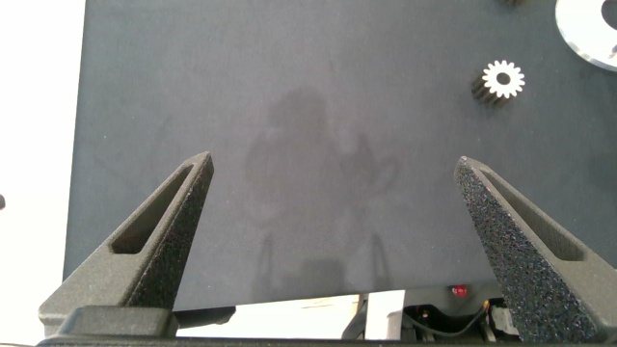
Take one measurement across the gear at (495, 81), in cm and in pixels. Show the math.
Physical size: about 4.0 cm
Opposite edges: (483, 71), (513, 96)
Size in pixels = sqrt((513 - 483)^2 + (96 - 71)^2) = 39 px
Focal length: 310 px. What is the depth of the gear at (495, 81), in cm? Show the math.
Depth = focal length * physical size / size in pixels = 310 * 4.0 / 39 = 31.8 cm
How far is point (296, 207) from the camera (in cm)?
32.4
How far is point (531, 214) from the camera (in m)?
0.092
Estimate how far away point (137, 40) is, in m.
0.372
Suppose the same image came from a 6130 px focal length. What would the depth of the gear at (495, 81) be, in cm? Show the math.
Depth = focal length * physical size / size in pixels = 6130 * 4.0 / 39 = 628.7 cm
